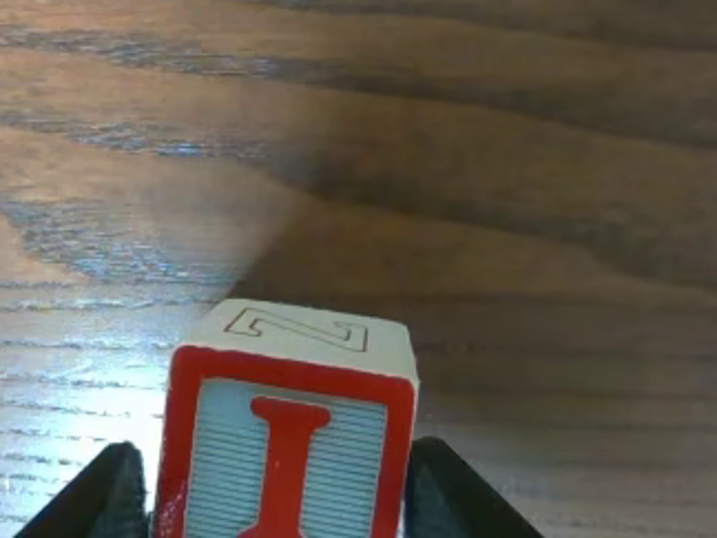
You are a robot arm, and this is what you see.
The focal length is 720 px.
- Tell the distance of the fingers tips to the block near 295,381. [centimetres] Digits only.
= 2.2
